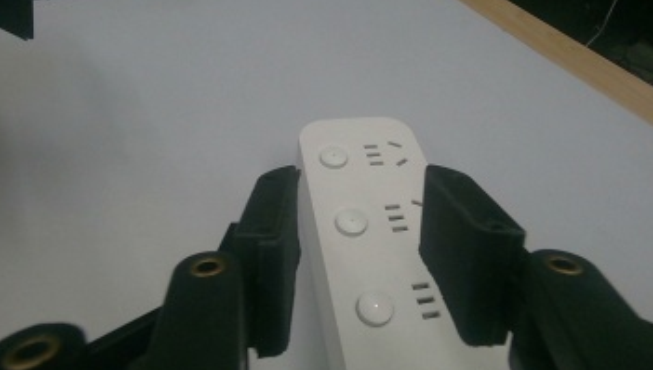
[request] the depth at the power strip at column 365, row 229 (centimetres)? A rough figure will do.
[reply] About 19 cm.
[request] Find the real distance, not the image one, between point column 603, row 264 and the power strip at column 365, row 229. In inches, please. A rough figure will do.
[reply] Looks like 6 in.
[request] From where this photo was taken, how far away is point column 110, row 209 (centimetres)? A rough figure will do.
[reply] It's roughly 22 cm from the lens.
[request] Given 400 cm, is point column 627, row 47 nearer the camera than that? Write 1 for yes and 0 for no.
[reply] 1
